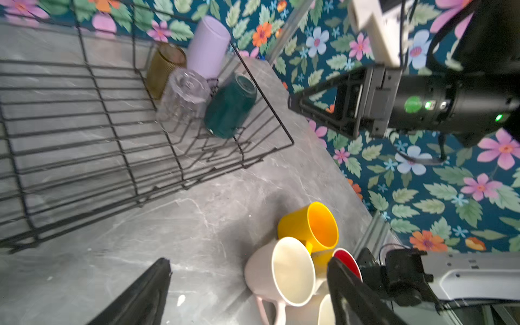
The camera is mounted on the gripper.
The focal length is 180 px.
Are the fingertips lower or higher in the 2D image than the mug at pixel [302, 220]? lower
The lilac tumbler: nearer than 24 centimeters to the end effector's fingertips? no
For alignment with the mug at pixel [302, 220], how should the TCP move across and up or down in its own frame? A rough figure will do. right: 10 centimeters, down: 15 centimeters
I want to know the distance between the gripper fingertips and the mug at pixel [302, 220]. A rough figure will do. about 26 centimeters
